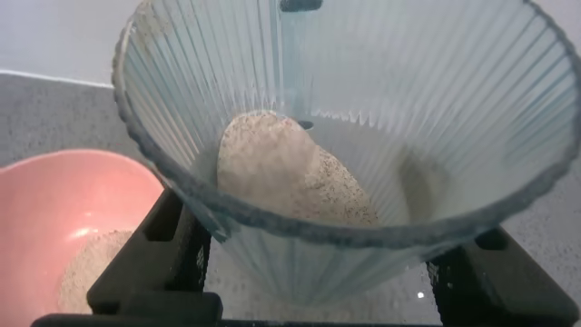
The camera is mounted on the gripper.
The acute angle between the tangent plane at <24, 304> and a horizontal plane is 38 deg.
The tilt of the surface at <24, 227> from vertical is 24 deg.
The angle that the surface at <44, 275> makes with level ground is 33 deg.
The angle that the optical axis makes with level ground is 52 deg.
